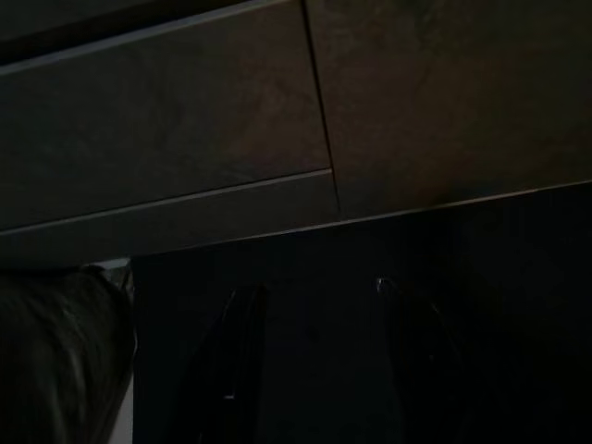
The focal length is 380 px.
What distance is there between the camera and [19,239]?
1.740ft

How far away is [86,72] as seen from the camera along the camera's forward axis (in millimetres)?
241

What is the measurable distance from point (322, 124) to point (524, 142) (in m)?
0.261

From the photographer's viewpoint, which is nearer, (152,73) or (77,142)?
(152,73)

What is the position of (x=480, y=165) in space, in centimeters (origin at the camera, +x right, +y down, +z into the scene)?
(23.5, -7.3, 48.9)

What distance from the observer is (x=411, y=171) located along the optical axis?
0.477 m

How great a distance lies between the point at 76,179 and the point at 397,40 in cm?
33.1

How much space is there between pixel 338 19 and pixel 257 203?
1.088 ft

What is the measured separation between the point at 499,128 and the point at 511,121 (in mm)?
13

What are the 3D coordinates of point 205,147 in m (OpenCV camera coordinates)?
(-0.089, -0.069, 0.352)

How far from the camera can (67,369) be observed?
677 millimetres

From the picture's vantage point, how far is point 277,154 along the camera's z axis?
382mm

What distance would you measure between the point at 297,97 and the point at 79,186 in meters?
0.261

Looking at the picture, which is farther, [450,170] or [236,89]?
[450,170]

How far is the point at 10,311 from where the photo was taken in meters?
0.635

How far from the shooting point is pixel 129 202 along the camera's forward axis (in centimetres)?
45.5

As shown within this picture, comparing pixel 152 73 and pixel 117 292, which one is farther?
pixel 117 292

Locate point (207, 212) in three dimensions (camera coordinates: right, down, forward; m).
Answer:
(-0.132, -0.013, 0.535)

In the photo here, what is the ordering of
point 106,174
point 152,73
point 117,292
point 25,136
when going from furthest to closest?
point 117,292 > point 106,174 > point 25,136 > point 152,73

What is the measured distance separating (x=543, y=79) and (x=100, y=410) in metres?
0.877

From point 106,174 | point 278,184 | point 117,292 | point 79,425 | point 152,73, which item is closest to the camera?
point 152,73

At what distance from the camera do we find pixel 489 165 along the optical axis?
494 mm

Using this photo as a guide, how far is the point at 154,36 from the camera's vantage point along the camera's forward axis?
0.722 feet
